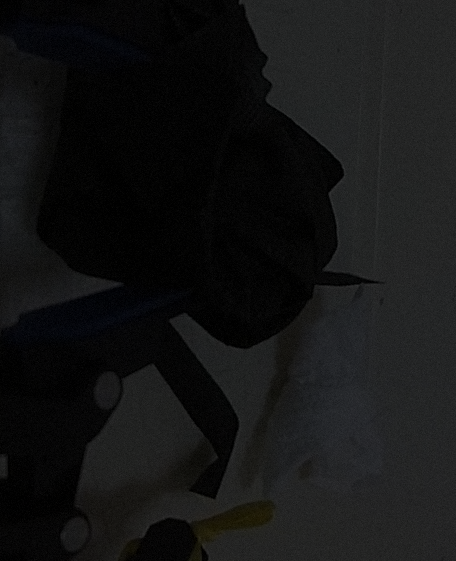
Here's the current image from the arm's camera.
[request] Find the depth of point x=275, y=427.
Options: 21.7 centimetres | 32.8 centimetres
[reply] 21.7 centimetres
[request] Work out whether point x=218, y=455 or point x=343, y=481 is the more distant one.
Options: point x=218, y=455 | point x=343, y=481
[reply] point x=343, y=481
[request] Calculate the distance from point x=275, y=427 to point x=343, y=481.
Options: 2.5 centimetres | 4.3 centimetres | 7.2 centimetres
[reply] 7.2 centimetres
